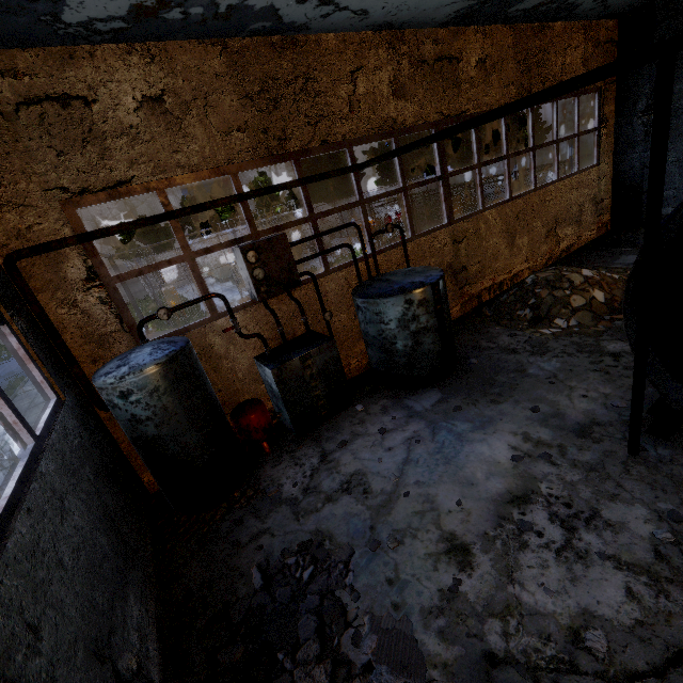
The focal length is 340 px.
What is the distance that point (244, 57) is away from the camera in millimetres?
5855

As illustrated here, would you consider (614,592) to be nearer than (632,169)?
Yes

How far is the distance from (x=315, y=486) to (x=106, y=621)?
307 centimetres

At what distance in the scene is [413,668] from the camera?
319 centimetres

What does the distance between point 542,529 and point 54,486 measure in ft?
17.1

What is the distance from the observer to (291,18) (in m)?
5.65

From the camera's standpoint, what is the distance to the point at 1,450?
33.9 ft

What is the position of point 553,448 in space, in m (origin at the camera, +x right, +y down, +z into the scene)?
(3.10, 1.57, 5.00)

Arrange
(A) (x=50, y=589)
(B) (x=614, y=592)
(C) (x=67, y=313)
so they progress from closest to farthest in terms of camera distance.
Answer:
1. (A) (x=50, y=589)
2. (B) (x=614, y=592)
3. (C) (x=67, y=313)

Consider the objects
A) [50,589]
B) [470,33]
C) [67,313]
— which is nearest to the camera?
[50,589]

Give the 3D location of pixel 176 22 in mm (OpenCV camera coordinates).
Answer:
(-2363, -4566, 4895)

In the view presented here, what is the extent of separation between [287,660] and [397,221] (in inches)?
894

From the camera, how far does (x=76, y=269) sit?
17.2 feet

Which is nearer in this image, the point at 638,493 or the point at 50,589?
the point at 50,589

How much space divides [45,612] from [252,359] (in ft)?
16.1

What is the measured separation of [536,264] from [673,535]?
986cm

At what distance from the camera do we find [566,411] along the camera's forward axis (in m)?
5.60

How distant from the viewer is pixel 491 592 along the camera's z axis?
141 inches

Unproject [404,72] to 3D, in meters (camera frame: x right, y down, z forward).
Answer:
(1.40, -5.95, 7.54)

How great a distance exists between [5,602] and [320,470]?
166 inches

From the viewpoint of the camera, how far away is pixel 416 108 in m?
7.89

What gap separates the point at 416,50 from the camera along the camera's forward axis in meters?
7.59
